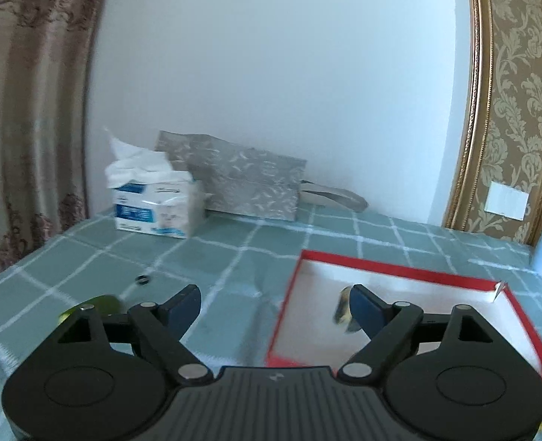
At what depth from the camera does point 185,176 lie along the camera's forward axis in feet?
1.36

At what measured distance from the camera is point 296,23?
65.5 centimetres

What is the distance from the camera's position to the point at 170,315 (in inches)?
4.01

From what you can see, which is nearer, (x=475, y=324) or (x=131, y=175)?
(x=475, y=324)

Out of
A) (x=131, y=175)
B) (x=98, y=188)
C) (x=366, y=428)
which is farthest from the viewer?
(x=98, y=188)

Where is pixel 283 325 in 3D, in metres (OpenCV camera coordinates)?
(0.012, 0.106, 0.268)

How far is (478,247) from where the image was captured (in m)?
0.52

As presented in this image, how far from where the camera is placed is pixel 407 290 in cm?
33.9

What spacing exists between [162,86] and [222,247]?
0.66 metres

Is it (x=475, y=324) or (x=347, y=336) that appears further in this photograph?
(x=347, y=336)

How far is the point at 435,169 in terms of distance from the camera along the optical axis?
2.368 feet

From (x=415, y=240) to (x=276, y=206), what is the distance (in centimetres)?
29.2

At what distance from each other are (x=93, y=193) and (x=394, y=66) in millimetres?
1149

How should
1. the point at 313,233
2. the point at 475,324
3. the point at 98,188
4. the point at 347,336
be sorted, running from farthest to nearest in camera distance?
the point at 98,188 > the point at 313,233 > the point at 347,336 > the point at 475,324

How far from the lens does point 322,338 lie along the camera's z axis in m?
0.26

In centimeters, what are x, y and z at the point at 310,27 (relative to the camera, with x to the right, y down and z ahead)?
(10.8, -54.7, 65.4)

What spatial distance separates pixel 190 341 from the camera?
236mm

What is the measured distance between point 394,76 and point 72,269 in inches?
33.40

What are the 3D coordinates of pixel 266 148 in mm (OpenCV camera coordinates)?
(-13, -207, 792)

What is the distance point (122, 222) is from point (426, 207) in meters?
0.80

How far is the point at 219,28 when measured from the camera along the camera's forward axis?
692 millimetres

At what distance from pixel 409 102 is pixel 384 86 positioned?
0.09 m

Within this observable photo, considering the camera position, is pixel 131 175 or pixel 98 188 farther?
pixel 98 188
